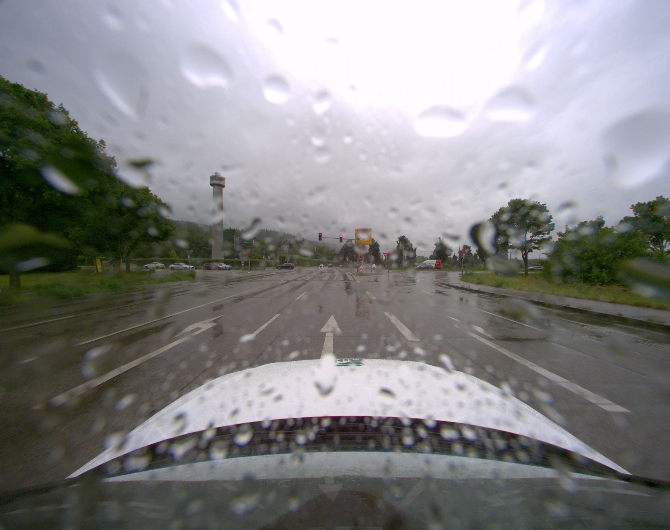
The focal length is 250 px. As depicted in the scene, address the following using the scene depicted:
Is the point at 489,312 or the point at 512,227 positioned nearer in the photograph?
the point at 489,312

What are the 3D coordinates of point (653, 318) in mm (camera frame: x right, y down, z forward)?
(8336, 1446, 6654)

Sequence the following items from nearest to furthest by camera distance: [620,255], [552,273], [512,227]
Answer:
[620,255] < [552,273] < [512,227]

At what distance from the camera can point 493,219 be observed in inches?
1254

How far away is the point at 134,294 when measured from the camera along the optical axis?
1450cm

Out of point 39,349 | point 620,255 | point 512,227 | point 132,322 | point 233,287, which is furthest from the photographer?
point 512,227

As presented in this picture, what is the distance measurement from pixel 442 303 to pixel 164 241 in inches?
1411

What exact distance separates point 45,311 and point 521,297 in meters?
20.0

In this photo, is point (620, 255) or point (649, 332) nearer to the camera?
point (649, 332)

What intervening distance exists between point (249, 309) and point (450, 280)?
19.6m

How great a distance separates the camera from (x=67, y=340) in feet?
17.0

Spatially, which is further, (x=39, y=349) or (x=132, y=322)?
(x=132, y=322)

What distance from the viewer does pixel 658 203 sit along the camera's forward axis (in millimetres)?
30691

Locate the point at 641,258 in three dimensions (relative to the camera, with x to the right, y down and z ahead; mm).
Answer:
(24121, -380, 20024)

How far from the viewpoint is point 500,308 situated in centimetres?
882

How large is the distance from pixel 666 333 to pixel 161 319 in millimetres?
12658

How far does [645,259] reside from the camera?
19701 millimetres

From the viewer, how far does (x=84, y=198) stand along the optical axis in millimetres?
13799

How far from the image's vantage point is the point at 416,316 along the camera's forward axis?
7.36 meters

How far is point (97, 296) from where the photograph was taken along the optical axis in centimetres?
1190

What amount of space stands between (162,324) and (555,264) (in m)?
30.5

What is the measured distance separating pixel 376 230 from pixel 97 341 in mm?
36832

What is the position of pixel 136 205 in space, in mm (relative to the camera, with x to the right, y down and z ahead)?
(-17768, -5010, 21966)
